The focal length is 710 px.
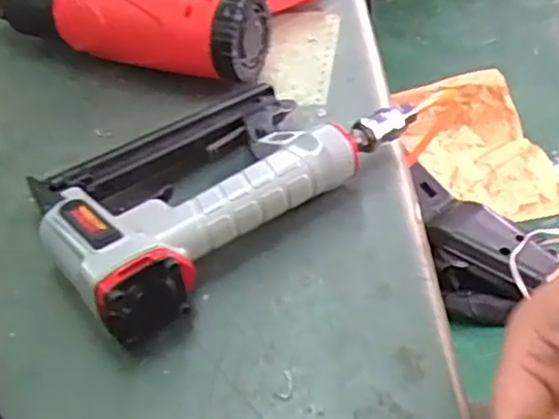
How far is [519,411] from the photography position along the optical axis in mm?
293

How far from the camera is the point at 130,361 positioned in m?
0.37

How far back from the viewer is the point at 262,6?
1.733ft

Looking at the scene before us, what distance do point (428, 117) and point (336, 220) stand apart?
1198mm

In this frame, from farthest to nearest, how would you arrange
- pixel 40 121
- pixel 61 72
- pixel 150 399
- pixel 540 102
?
pixel 540 102 > pixel 61 72 > pixel 40 121 > pixel 150 399

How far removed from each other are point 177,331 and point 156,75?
0.25 metres

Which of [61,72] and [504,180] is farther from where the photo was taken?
[504,180]

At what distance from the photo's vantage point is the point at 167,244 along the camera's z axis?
37.3 centimetres

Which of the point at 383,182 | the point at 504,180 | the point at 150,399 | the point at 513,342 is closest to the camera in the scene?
the point at 513,342

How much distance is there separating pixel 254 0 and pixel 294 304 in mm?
243

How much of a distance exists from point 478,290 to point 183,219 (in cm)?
102.2

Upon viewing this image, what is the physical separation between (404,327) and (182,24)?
0.27 meters

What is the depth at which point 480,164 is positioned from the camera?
157.0 cm

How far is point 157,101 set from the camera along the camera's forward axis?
52.7 centimetres

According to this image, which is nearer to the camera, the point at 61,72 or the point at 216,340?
the point at 216,340

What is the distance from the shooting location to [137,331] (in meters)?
0.36

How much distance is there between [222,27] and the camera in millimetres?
494

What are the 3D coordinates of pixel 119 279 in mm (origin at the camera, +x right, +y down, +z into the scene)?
(-77, 33, 342)

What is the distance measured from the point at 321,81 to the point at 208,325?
0.25 metres

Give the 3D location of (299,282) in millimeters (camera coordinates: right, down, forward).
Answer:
(11, 41, 400)

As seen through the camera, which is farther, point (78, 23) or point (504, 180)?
point (504, 180)

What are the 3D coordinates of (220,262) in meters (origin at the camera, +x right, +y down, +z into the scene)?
(-0.034, 0.031, 0.411)

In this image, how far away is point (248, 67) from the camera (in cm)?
52.9
